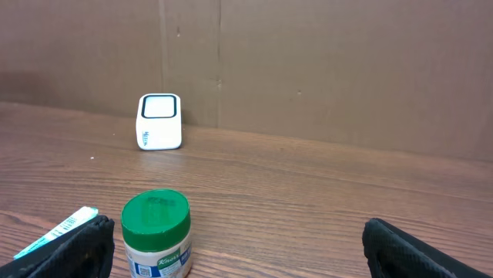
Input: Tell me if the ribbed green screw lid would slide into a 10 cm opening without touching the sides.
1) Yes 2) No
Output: 1
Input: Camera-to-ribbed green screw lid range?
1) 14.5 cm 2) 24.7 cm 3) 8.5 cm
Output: 2
